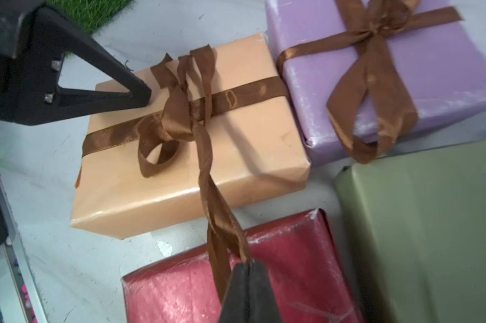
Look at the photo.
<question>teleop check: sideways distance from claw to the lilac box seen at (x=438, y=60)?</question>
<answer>5.2 inches right</answer>
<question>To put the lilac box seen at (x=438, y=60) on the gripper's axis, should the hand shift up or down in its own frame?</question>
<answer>Up</answer>
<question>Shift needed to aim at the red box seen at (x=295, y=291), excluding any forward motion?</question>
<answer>1.1 inches right and 1.7 inches down</answer>
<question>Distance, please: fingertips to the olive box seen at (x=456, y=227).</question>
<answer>5.4 inches</answer>
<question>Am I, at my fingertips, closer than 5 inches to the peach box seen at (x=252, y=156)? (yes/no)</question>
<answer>Yes</answer>
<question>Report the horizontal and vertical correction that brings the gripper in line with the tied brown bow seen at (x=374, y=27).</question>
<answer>3.6 inches right and 3.3 inches up</answer>
